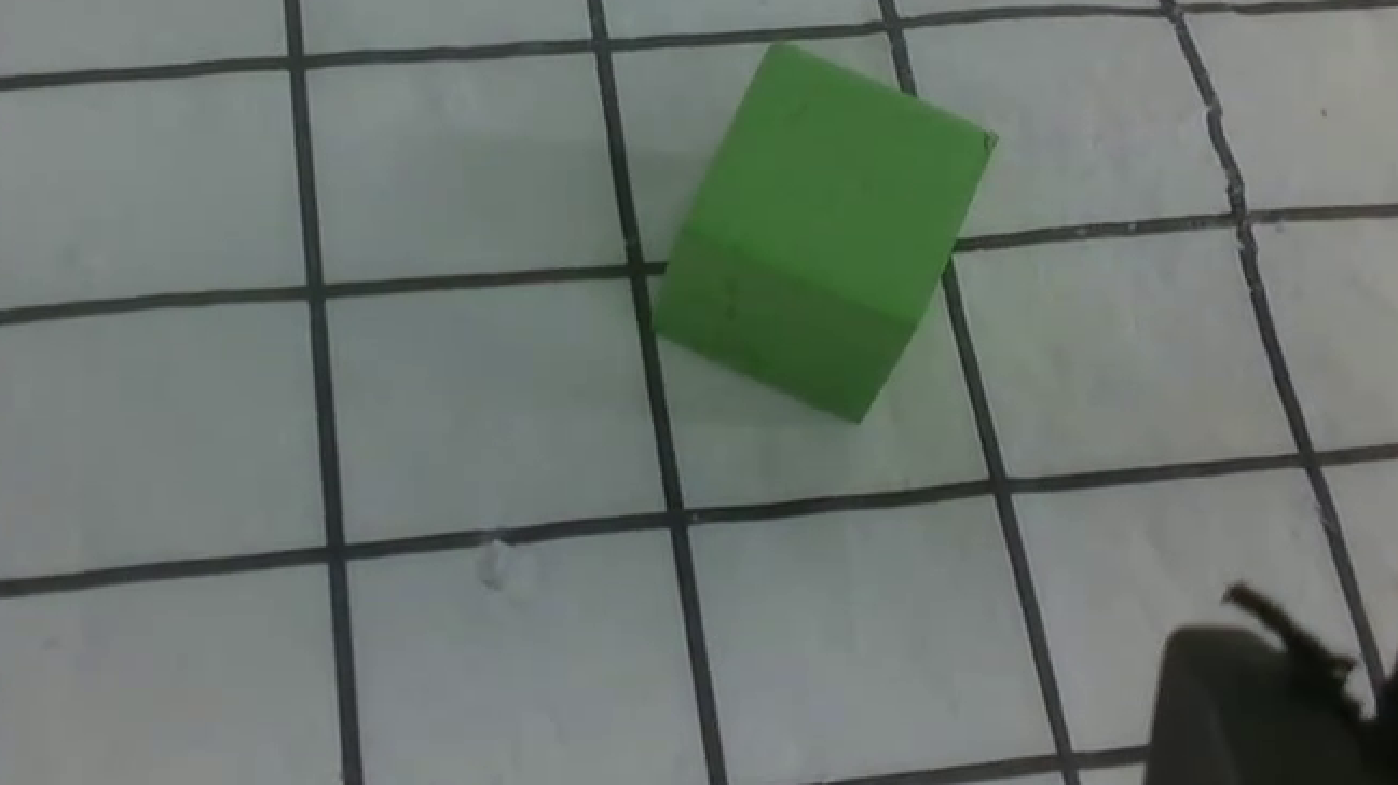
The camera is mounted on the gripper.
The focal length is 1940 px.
What distance separates the green cube from the camera (inches)? A rough figure will do. Just the number.
10
